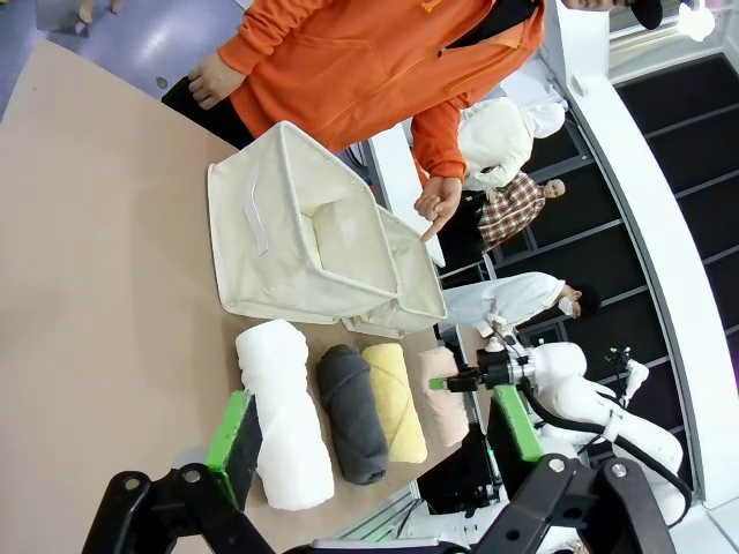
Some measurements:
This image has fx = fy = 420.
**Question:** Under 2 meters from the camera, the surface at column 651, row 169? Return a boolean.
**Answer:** False

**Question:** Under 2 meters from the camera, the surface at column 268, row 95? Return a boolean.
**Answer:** True

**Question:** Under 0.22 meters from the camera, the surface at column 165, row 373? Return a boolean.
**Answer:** False

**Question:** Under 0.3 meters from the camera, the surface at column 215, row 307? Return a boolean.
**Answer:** False

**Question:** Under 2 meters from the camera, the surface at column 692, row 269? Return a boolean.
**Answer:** False

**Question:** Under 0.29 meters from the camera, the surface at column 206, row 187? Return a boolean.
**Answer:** False

